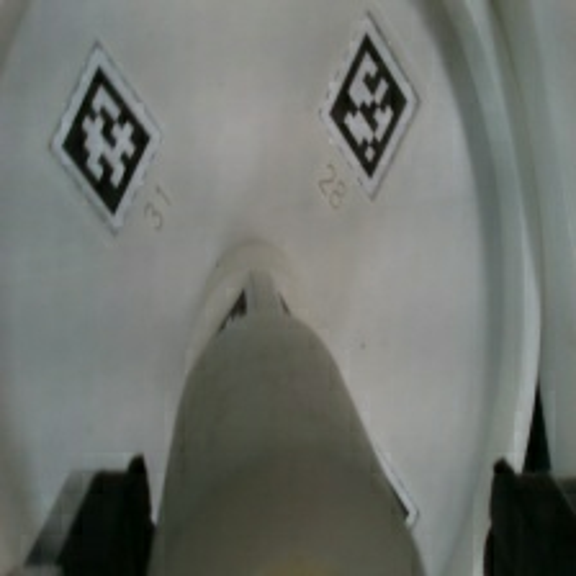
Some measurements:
| sensor-to-point at (x=502, y=281) distance | 15 centimetres |
| the point at (x=554, y=34) depth estimate | 12 centimetres |
| the point at (x=392, y=369) z distance from camera | 15 centimetres |
| the point at (x=279, y=142) observed depth | 14 centimetres |
| the point at (x=189, y=127) camera depth | 13 centimetres |
| the point at (x=9, y=469) z-depth | 14 centimetres |
| estimated 3D distance, the point at (x=502, y=281) to the point at (x=554, y=34) | 5 centimetres |
| the point at (x=163, y=353) to the point at (x=9, y=469) dist | 6 centimetres |
